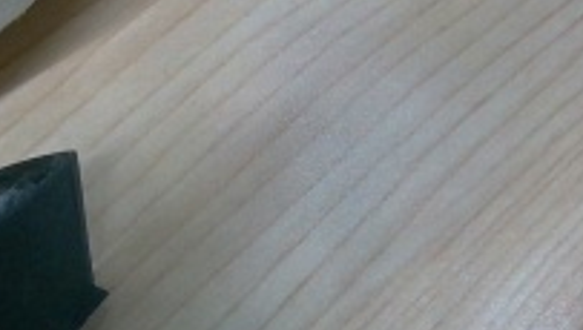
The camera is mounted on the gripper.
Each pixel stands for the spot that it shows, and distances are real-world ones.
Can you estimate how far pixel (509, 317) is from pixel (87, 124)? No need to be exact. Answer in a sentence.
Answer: My estimate is 8 cm.
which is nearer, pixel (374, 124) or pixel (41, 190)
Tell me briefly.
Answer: Closer: pixel (41, 190)
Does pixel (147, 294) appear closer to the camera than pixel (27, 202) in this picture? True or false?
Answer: False
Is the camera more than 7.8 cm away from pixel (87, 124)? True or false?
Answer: True
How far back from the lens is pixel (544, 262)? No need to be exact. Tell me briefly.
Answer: Looks like 10 cm.
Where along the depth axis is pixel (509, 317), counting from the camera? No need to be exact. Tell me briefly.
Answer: Estimated at 9 cm.
